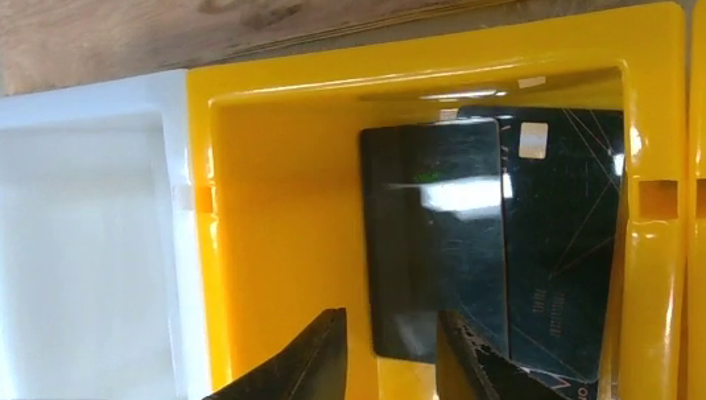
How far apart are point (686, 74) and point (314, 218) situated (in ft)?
0.389

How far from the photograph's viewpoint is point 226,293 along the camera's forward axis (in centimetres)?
15.7

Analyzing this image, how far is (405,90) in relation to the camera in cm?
12.8

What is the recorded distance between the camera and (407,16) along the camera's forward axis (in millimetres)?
197

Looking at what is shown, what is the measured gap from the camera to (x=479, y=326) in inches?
7.61

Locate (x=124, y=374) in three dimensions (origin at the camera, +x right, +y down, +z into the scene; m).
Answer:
(-0.104, 0.080, 0.266)

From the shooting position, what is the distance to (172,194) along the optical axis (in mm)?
164

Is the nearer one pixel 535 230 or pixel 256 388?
pixel 256 388

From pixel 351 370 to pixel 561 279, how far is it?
0.083 m

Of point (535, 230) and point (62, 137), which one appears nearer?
point (535, 230)

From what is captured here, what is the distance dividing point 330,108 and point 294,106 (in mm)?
30

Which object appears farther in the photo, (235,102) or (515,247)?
(515,247)

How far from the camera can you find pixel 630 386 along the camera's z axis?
10.5cm

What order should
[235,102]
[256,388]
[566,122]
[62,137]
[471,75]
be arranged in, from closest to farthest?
[256,388], [471,75], [235,102], [566,122], [62,137]

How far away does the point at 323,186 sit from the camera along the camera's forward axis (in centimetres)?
19.3

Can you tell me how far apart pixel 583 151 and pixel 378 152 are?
2.84 inches

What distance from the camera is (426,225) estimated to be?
20.1 cm

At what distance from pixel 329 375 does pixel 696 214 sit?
71 millimetres

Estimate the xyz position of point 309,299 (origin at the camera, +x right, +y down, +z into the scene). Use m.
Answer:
(-0.014, 0.032, 0.187)

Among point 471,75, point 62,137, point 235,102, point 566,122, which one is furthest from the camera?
point 62,137

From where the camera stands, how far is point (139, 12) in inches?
10.33

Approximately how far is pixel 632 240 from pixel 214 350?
113 millimetres

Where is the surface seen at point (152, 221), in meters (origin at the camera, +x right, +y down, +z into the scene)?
(-0.093, 0.010, 0.275)
